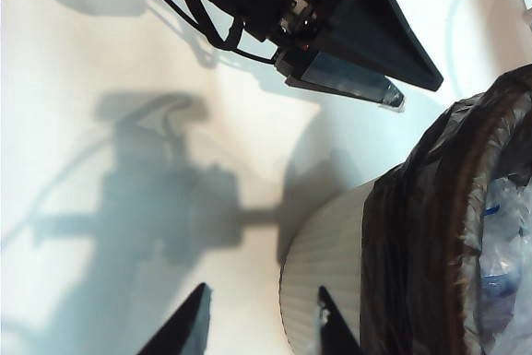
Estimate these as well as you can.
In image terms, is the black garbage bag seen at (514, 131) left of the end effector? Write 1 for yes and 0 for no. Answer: 0
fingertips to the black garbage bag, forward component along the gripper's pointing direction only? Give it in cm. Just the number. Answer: 9.9
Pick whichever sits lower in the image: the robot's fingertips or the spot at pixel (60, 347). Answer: the spot at pixel (60, 347)
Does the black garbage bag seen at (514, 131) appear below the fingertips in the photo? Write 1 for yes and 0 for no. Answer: 0
